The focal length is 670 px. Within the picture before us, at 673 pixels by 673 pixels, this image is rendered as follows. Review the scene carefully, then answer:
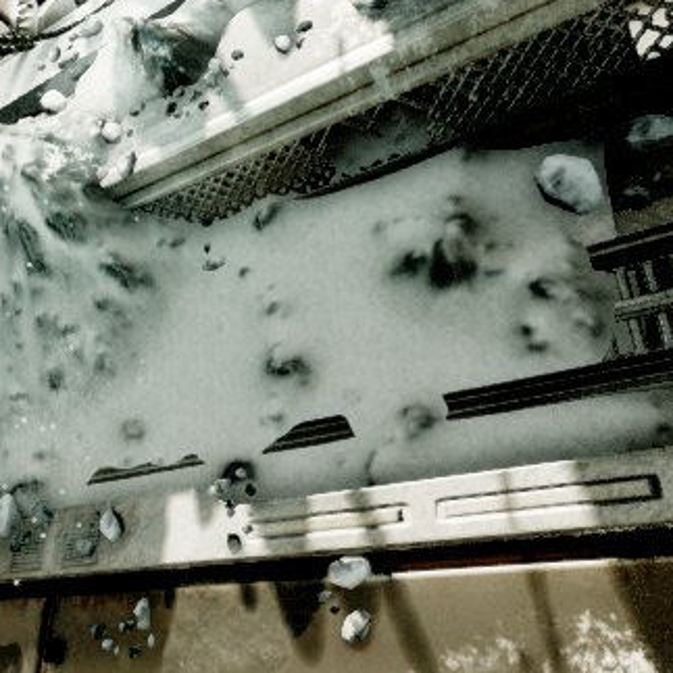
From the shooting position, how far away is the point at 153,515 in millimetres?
2821

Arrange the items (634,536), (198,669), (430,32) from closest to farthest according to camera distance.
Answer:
(634,536), (198,669), (430,32)

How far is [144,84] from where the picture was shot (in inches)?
141

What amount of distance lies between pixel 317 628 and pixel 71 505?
1.44m

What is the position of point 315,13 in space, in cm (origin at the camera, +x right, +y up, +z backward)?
(-13, 148, -324)

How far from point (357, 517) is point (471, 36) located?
1.91m

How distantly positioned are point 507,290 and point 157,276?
167 cm

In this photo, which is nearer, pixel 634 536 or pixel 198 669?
pixel 634 536

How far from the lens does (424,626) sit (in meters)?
2.24

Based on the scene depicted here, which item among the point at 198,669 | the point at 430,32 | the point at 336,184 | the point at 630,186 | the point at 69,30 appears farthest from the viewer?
the point at 69,30

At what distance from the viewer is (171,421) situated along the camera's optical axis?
3024mm

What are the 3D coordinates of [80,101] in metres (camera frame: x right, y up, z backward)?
(-1.48, 1.34, -3.73)

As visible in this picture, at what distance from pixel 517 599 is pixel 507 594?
3 cm

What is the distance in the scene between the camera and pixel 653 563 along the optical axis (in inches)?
82.6

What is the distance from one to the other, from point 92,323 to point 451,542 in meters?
2.07

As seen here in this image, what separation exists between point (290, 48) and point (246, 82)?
0.80ft

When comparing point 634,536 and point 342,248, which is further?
point 342,248

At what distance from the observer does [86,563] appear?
2847 mm

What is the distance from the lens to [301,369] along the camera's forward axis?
281 cm

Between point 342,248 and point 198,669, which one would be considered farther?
point 342,248

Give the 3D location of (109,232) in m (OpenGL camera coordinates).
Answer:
(-1.19, 0.54, -3.37)

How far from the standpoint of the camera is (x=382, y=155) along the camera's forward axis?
311cm

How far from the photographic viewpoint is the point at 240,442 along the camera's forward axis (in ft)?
9.25
